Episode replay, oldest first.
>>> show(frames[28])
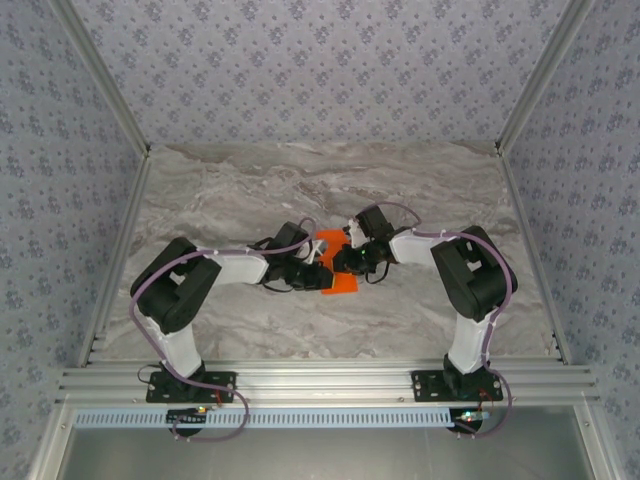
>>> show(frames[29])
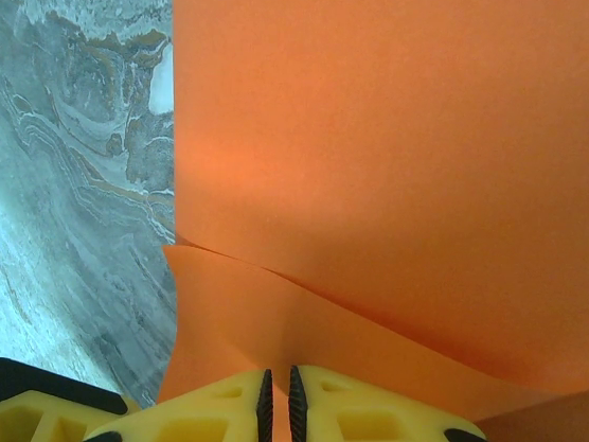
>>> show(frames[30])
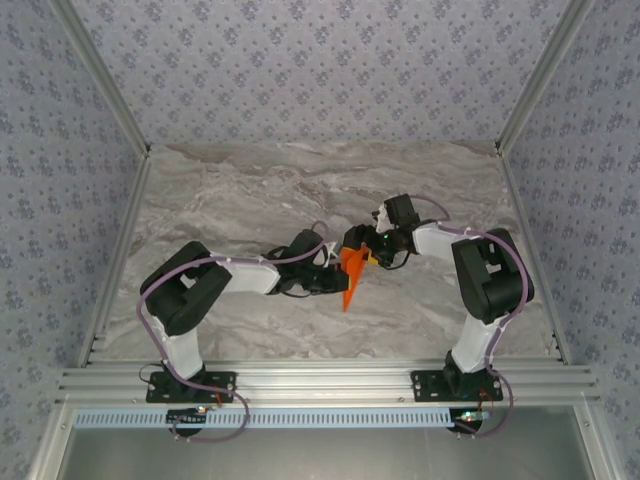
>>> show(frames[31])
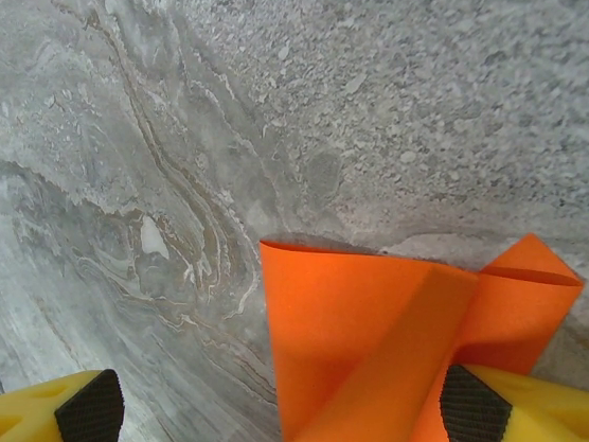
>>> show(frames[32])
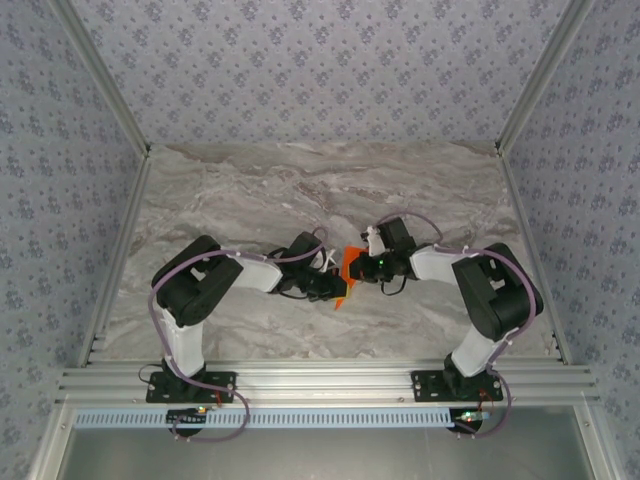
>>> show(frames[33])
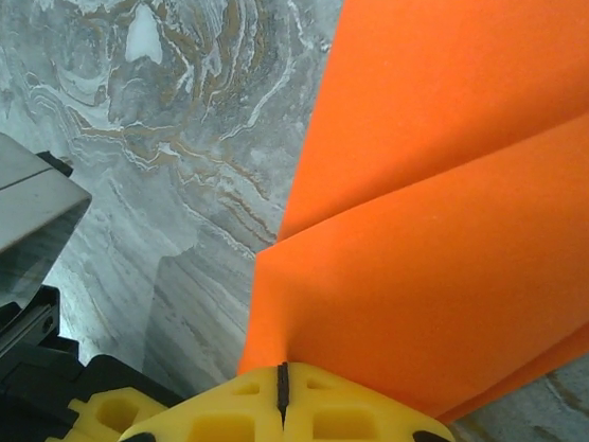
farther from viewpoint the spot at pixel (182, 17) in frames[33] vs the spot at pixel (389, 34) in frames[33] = spot at pixel (182, 17) in frames[33]
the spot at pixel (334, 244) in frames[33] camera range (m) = 0.080
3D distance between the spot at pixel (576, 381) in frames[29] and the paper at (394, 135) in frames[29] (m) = 0.045
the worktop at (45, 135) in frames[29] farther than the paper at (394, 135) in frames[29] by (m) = 0.081
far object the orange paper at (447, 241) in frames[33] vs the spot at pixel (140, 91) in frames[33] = spot at pixel (140, 91) in frames[33]
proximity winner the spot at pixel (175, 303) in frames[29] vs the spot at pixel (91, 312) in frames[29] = spot at pixel (175, 303) in frames[29]
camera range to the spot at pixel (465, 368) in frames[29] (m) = 0.069
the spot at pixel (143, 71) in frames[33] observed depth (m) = 0.134
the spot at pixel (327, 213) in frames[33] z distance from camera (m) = 0.085
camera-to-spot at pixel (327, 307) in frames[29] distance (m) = 0.083
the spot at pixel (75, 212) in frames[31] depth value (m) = 0.225
